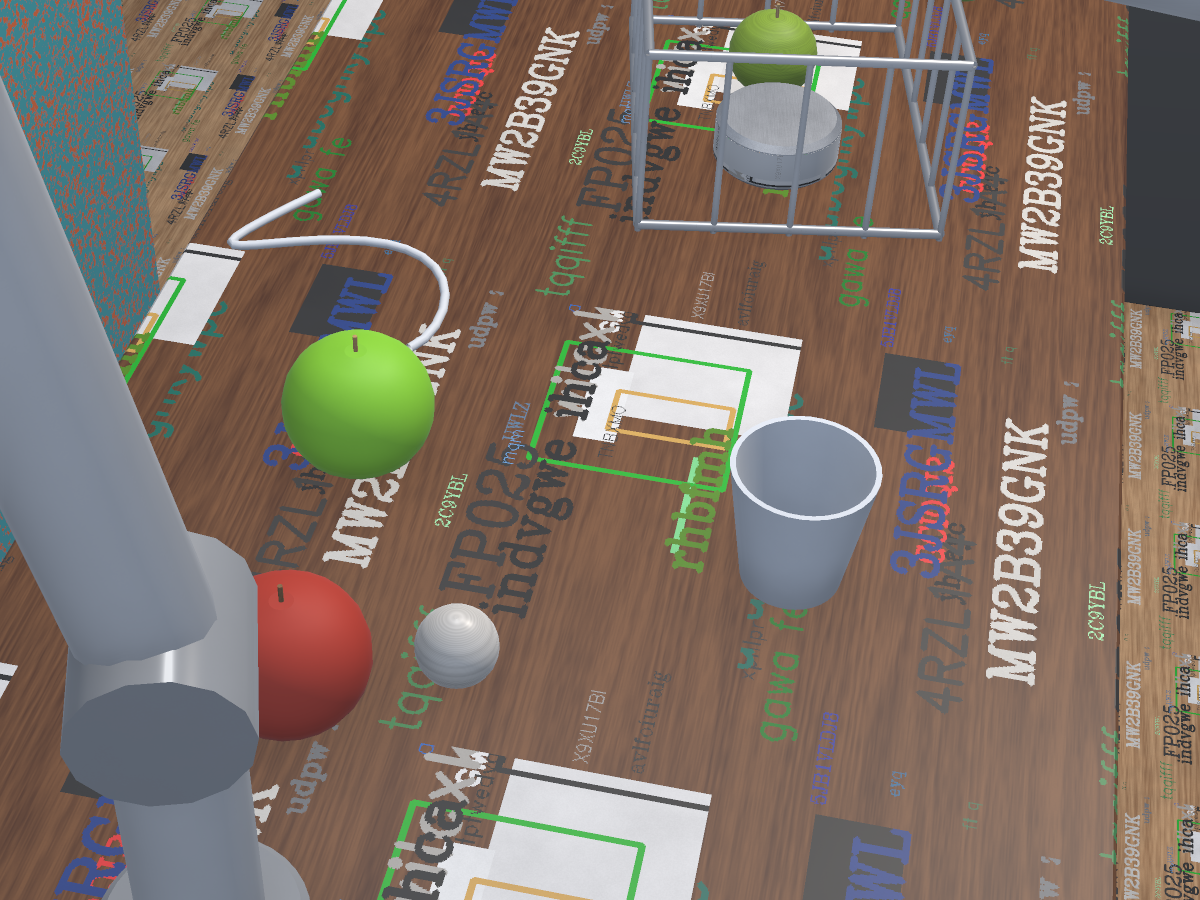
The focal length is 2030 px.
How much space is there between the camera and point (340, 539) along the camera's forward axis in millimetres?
1101

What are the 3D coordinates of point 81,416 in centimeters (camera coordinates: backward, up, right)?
(-65.3, 1.1, -16.7)

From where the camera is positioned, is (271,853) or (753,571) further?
(753,571)

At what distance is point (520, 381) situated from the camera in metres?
1.20

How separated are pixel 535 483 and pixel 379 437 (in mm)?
100

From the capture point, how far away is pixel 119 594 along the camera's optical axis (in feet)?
2.31

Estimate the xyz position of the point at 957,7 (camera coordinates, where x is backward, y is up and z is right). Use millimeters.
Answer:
(-1279, 279, 226)

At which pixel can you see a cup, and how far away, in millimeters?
[802, 485], 1093 millimeters

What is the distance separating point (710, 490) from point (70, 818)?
0.39 meters

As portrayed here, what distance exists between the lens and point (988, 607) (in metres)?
1.08

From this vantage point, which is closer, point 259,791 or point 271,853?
point 271,853

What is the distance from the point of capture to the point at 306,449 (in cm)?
110.1

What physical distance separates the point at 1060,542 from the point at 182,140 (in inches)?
80.23

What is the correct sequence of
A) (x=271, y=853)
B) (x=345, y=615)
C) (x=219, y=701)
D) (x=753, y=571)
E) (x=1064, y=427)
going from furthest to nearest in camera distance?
1. (x=1064, y=427)
2. (x=753, y=571)
3. (x=345, y=615)
4. (x=271, y=853)
5. (x=219, y=701)

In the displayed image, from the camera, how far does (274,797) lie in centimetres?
97.2

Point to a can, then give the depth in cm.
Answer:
(775, 136), 134.1 cm

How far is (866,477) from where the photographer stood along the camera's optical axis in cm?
105.8

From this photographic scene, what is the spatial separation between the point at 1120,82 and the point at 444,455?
627 mm

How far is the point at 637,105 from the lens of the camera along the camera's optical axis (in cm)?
137.1
